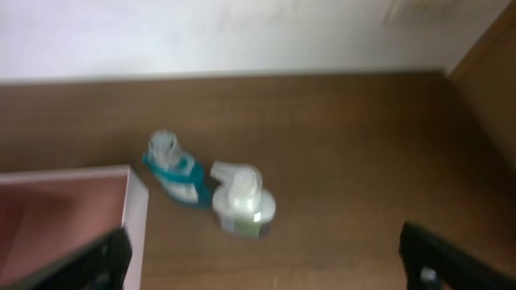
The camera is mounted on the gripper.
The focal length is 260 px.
Q: Q: how far are the fingertips from the blue bottle @ (x=178, y=170)? Roughly is fine. Reply in plain English.
A: Measured from the fingertips, the blue bottle @ (x=178, y=170) is 24cm away.
Q: The small white bottle @ (x=244, y=204) — depth? Roughly is fine. Reply in plain English.
A: The distance between the lens and the small white bottle @ (x=244, y=204) is 30cm.
